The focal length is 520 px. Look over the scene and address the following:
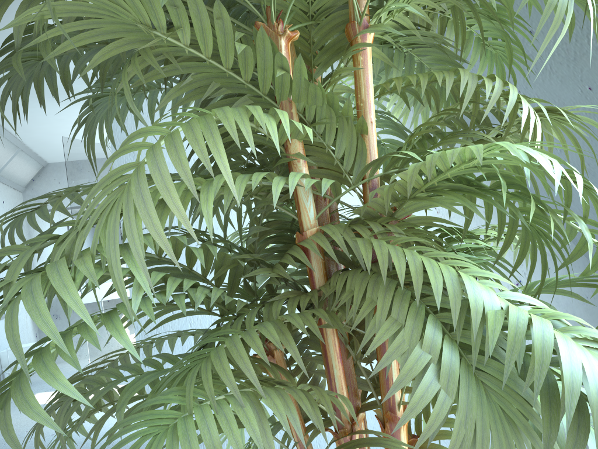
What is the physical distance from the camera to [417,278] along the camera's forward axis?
490 millimetres

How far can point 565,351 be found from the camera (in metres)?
0.38

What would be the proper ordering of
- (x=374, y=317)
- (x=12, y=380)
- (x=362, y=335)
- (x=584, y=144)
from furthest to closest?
1. (x=584, y=144)
2. (x=362, y=335)
3. (x=374, y=317)
4. (x=12, y=380)

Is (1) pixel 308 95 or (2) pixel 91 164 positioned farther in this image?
(2) pixel 91 164

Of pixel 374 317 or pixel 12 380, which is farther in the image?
pixel 374 317

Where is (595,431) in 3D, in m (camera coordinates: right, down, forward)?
(0.20, 0.14, 0.34)

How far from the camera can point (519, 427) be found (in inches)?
16.4

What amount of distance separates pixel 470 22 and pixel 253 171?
41 centimetres

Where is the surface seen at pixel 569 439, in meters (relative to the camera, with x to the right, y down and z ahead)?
(0.21, 0.17, 0.41)

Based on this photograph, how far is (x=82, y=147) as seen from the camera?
65.3 inches

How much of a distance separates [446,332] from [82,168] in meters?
1.47

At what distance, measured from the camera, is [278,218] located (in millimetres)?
834

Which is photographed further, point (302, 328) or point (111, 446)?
point (111, 446)

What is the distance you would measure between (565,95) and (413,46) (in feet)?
2.98

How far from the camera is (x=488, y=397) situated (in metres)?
0.43

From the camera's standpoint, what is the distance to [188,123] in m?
0.48

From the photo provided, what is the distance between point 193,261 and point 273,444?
0.26 metres

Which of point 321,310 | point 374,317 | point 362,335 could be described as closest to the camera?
point 374,317

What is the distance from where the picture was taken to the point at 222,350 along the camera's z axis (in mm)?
500

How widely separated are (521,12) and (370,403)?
3.93ft

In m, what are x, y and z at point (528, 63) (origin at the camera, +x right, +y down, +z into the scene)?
(0.67, -0.47, 1.52)

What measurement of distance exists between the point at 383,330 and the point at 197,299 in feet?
0.68

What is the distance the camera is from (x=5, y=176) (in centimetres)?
160
